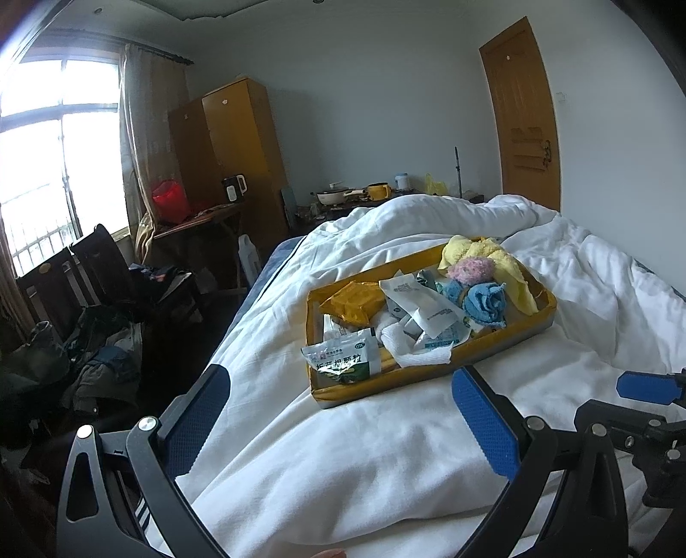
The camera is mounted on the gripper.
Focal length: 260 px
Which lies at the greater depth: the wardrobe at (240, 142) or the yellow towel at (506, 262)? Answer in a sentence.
In terms of distance to the camera, between the wardrobe at (240, 142) and the yellow towel at (506, 262) the larger belongs to the wardrobe.

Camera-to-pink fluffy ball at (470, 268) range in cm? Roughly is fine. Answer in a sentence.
In camera coordinates, the pink fluffy ball at (470, 268) has a depth of 26 cm.

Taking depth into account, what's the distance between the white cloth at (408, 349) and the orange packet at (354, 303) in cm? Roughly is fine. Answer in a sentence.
The 3D distance between the white cloth at (408, 349) and the orange packet at (354, 303) comes to 8 cm.

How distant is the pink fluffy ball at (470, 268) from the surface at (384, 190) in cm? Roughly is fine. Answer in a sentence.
The distance separating the surface at (384, 190) and the pink fluffy ball at (470, 268) is roughly 198 cm.

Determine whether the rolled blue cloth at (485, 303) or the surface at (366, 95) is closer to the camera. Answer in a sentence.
In this photo, of the rolled blue cloth at (485, 303) and the surface at (366, 95), the one closer to the camera is the rolled blue cloth at (485, 303).

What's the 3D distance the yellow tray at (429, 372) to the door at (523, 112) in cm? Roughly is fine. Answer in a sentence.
As the crow flies, the yellow tray at (429, 372) to the door at (523, 112) is 257 cm.

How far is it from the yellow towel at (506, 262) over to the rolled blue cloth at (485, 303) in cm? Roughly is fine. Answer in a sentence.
The straight-line distance between the yellow towel at (506, 262) and the rolled blue cloth at (485, 303) is 7 cm.

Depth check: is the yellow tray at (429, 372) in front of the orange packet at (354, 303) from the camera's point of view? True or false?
True.

